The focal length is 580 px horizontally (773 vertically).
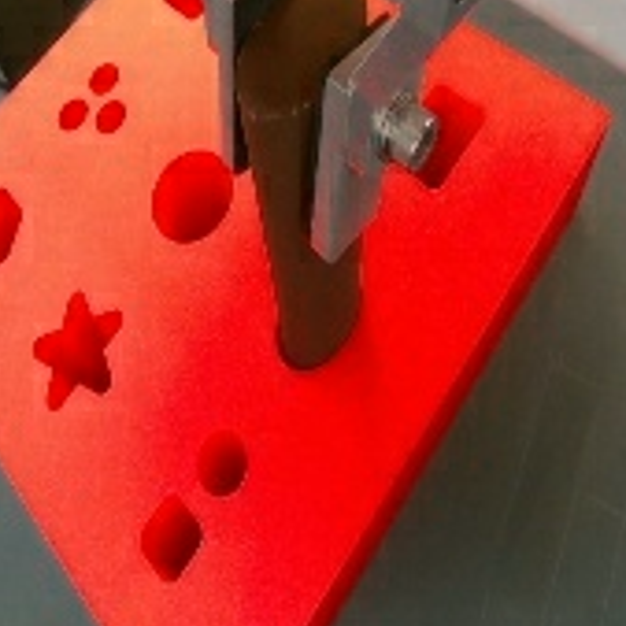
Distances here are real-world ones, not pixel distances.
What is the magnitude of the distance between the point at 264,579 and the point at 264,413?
41mm

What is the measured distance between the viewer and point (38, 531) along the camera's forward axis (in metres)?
0.25

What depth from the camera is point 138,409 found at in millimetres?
207

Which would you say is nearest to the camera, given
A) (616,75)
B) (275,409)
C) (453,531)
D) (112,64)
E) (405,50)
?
(405,50)

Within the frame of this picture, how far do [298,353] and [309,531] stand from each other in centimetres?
4.4

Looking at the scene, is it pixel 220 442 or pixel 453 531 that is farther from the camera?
pixel 453 531

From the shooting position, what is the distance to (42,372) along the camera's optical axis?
21.3 centimetres

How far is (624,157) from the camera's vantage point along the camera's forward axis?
0.28 metres

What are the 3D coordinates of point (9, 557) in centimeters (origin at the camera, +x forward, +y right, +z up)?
(24.3, -13.3, -8.1)

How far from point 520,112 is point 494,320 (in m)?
0.07

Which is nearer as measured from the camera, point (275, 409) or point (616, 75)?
point (275, 409)

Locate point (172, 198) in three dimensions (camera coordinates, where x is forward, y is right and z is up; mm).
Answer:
(240, -59, 36)

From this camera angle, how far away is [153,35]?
0.26 meters

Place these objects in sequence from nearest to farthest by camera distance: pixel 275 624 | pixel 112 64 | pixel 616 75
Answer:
1. pixel 275 624
2. pixel 112 64
3. pixel 616 75

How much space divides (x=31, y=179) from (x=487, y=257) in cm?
18.8

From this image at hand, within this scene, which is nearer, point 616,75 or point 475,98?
point 475,98

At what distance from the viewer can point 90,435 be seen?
20.5 cm

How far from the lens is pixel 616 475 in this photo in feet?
0.77

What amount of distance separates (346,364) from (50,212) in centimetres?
13.4

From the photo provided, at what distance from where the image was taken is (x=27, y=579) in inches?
9.43

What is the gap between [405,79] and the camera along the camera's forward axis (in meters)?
0.11

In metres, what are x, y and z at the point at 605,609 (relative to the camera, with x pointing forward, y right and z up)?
(0.220, 0.105, -0.080)

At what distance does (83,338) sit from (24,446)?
0.04m
